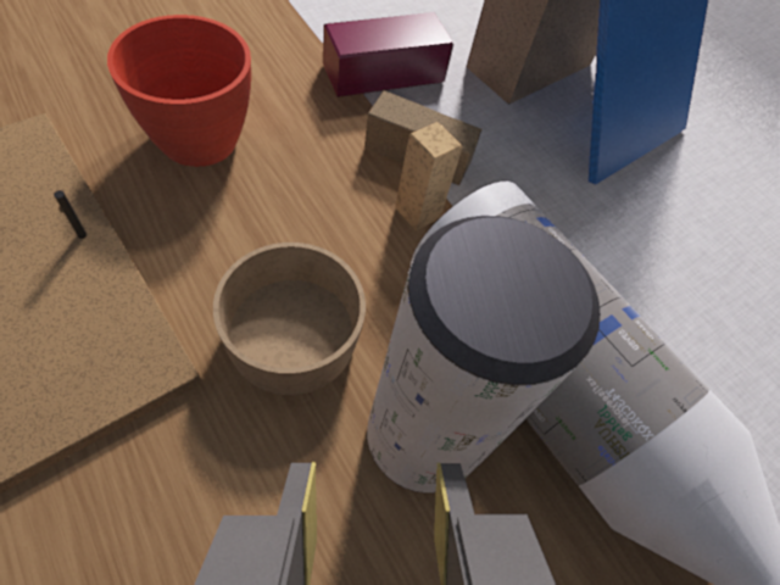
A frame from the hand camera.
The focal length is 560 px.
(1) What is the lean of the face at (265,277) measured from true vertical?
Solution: 6°
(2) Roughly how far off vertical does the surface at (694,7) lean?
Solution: 26°
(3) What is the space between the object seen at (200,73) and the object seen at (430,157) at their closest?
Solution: 9.1 centimetres
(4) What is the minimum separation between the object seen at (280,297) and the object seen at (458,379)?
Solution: 2.0 centimetres
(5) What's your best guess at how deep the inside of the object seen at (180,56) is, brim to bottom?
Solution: 5.4 centimetres
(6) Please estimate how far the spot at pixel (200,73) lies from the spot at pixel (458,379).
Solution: 27.5 centimetres
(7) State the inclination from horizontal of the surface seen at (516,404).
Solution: 90°
